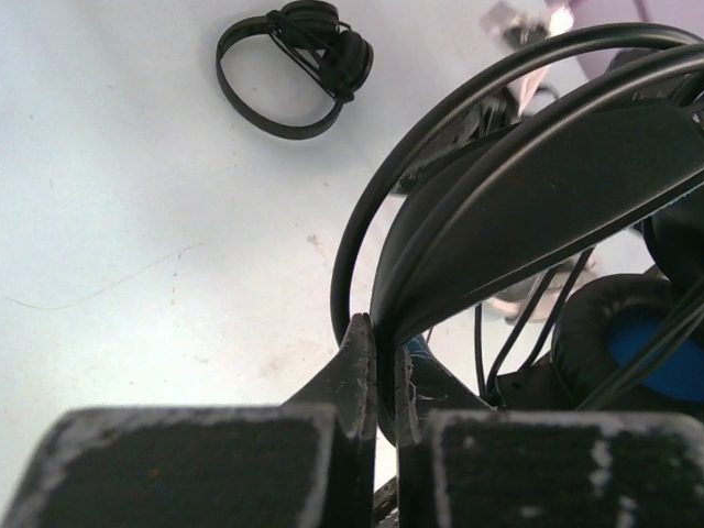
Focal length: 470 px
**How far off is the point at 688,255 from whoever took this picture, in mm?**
204 millimetres.

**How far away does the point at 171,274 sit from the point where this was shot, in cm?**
47.5 centimetres.

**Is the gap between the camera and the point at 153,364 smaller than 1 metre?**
Yep.

